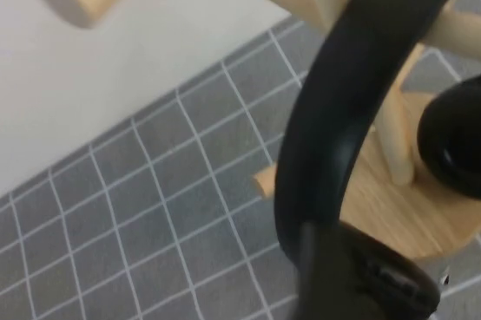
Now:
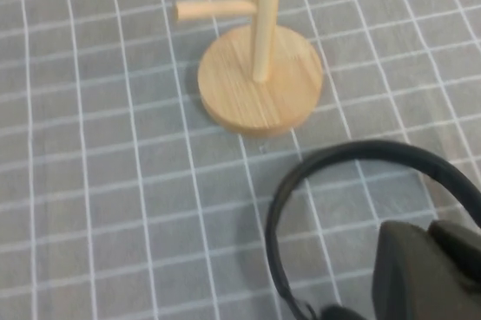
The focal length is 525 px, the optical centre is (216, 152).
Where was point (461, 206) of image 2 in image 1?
out of view
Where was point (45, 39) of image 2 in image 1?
[127, 195]
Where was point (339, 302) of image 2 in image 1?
out of view
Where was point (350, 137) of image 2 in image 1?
out of view
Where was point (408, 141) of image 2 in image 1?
out of view
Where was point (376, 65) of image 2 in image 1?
out of view
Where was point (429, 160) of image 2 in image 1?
out of view
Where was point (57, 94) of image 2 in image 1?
[158, 263]
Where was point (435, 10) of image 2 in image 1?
out of view
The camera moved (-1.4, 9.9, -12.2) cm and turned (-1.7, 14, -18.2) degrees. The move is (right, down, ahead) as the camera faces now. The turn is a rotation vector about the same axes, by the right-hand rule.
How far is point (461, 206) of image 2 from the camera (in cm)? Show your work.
Same point in image 1: out of view, so can't triangulate
Estimated depth ≈ 44.3 cm
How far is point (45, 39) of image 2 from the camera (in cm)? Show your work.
Same point in image 1: (127, 195)
Lens distortion: small
Corrected for the turn = (127, 195) rotated by (1.7, -14, 18.2) degrees = (-19, 129)
Disparity in y = 129 - 39 = 90 px
Pixels from centre = 129 - 152 = -23 px
Depth = (focal length × move down - pixels from centre × move ahead) / disparity = (525 × 9.9 - (-23) × (-12.2)) / 90 = (5197.5 - 280.6) / 90 = 4916.9 / 90 = 54.6 cm
